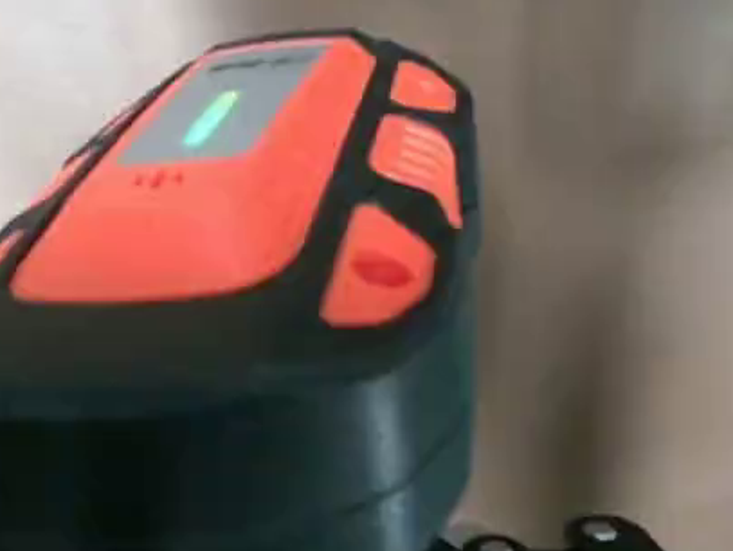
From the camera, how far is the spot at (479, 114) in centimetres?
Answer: 35.7 centimeters
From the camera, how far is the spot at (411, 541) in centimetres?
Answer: 7.0 centimeters
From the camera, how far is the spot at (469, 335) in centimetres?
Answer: 7.6 centimeters
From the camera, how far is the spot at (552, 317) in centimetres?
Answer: 45.3 centimeters
